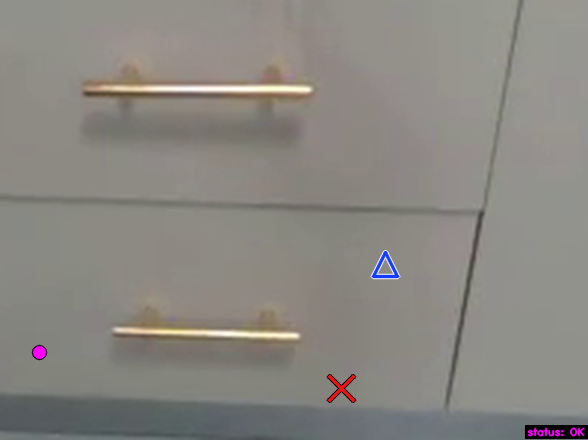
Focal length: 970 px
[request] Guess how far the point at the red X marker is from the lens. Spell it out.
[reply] Eight hundred forty-eight millimetres.
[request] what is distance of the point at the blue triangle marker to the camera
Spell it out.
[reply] Seven hundred forty-six millimetres.
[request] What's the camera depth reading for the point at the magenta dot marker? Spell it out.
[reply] Eight hundred twenty-two millimetres.
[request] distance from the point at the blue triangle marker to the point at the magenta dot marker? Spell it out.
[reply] Three hundred eight millimetres.
